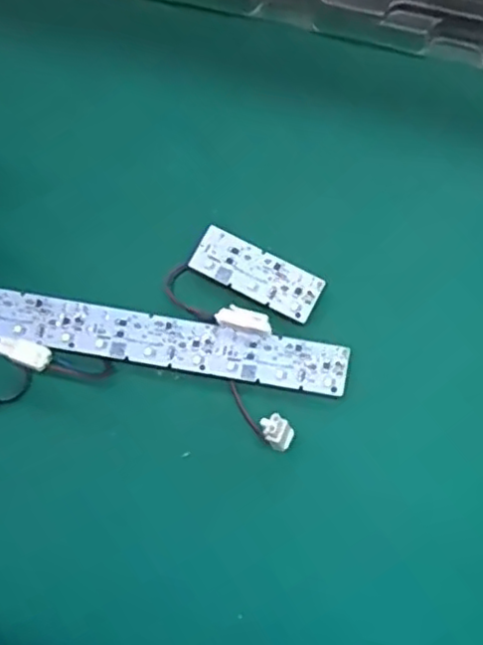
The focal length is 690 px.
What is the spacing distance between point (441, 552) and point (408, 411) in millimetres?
105

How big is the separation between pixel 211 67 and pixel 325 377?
0.205 meters

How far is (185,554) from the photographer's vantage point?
0.450 m

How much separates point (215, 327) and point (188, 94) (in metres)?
0.171

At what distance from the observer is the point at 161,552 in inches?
17.49

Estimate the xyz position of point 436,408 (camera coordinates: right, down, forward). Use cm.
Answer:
(13.1, 5.8, 45.4)

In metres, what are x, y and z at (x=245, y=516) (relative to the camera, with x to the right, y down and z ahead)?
(0.003, 0.127, 0.453)

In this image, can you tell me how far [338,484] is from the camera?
1.507 feet

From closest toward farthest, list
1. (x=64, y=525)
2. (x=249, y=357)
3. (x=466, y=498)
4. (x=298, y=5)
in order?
(x=249, y=357) → (x=298, y=5) → (x=64, y=525) → (x=466, y=498)

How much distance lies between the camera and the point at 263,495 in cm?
45.3

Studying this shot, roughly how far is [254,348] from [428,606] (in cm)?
25.4

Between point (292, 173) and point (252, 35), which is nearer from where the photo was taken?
point (252, 35)

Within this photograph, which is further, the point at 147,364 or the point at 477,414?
the point at 477,414

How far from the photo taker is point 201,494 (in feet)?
1.440

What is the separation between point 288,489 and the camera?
457 millimetres

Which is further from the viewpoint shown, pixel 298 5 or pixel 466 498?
pixel 466 498

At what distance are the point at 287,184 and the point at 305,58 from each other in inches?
3.24

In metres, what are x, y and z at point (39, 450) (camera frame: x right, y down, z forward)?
(-0.108, 0.069, 0.383)

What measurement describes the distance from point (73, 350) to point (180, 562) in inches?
7.01

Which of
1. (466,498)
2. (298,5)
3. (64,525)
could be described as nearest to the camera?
(298,5)

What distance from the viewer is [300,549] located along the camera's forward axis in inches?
18.33

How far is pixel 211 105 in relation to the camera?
16.99 inches

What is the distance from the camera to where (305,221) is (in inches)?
18.18
